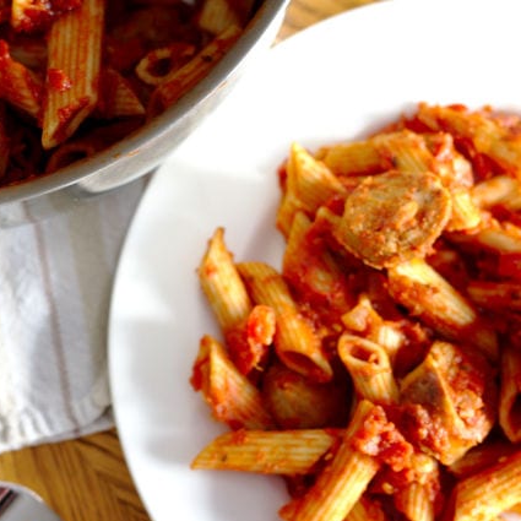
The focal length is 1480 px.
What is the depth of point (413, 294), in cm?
47.0
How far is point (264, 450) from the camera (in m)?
0.462
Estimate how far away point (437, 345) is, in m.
0.471
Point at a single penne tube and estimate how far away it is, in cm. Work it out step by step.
Pixel: (267, 451)
Endpoints: (194, 459), (337, 444)
Apparent size = √((337 - 194)² + (459 - 444)²) = 144 px
Physical size ≈ 4.5 cm
Depth = focal length × physical size / apparent size = 1480 × 4.5 / 144 = 46.2 cm
